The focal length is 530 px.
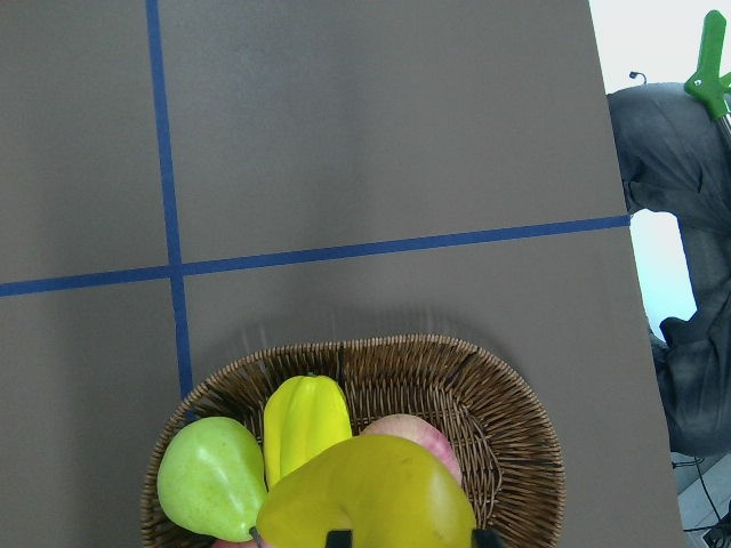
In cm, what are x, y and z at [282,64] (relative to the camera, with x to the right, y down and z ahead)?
(-7.3, -18.2, 46.1)

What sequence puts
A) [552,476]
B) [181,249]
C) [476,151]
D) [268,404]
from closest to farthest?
1. [268,404]
2. [552,476]
3. [181,249]
4. [476,151]

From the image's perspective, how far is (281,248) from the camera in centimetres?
44.5

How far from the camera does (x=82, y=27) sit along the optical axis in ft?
1.472

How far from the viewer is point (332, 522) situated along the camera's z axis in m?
0.197

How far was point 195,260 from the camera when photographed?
43.7cm

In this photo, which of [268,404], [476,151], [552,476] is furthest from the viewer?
[476,151]

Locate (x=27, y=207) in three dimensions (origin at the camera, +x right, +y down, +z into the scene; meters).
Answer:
(-0.276, -0.053, 0.429)

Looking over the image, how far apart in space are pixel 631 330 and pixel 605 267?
5.9cm

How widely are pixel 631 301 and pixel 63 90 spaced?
523 mm

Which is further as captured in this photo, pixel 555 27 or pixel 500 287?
pixel 555 27

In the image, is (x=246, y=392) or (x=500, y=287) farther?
(x=500, y=287)

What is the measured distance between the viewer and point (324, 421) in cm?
36.7

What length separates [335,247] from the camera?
1.474 ft

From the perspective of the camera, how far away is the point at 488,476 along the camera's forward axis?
1.395ft

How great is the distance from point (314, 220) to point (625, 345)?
0.294 metres

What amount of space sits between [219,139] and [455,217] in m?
0.213

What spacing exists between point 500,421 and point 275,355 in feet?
0.616

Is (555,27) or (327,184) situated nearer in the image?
(327,184)

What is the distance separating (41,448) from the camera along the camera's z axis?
0.411 m

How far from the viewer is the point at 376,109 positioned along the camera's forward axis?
46.5 cm

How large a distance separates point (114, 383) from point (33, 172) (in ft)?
0.610

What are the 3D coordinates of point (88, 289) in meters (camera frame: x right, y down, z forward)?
(-0.225, 0.014, 0.427)
